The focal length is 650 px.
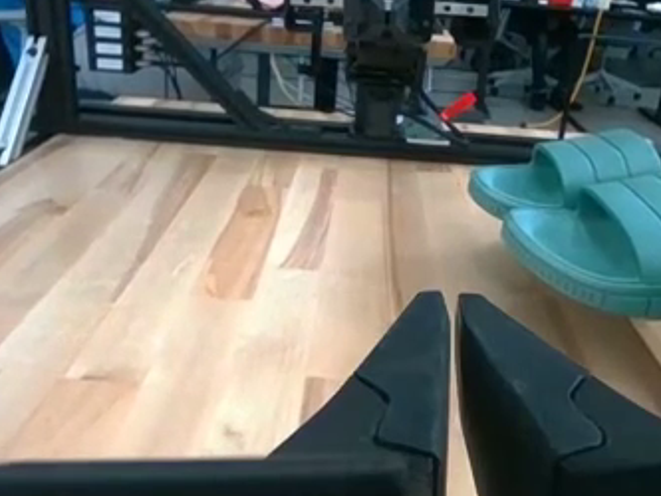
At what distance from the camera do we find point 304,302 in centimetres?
45.3

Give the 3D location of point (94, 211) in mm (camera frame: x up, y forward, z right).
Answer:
(32, 573, -199)

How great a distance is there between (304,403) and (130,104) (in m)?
0.604

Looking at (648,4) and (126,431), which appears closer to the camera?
(126,431)

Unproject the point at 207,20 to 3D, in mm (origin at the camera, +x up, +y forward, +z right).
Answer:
(595, 1691, -317)

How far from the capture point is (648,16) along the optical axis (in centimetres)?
401.4

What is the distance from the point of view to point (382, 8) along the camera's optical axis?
51.4 cm

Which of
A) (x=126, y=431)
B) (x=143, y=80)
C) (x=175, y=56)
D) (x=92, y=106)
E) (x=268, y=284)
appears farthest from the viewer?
(x=143, y=80)

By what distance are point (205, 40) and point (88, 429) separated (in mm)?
1517

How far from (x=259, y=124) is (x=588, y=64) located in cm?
440.1

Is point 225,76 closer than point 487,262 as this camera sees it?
No

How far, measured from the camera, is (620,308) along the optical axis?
362mm

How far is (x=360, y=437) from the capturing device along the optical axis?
0.205 ft

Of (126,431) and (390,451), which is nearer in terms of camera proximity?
(390,451)

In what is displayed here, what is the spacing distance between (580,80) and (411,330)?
469.3 cm

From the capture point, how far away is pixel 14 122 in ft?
2.240

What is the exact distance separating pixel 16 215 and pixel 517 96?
448.2cm

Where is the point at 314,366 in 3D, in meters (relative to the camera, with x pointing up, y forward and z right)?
(-0.069, 0.389, -0.008)

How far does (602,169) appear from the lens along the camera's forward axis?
44.2 cm

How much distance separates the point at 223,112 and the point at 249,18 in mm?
1054

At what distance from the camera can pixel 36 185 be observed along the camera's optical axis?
617 mm

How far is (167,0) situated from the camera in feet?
6.211

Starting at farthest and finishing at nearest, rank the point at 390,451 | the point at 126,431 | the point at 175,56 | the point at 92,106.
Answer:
the point at 92,106
the point at 175,56
the point at 126,431
the point at 390,451
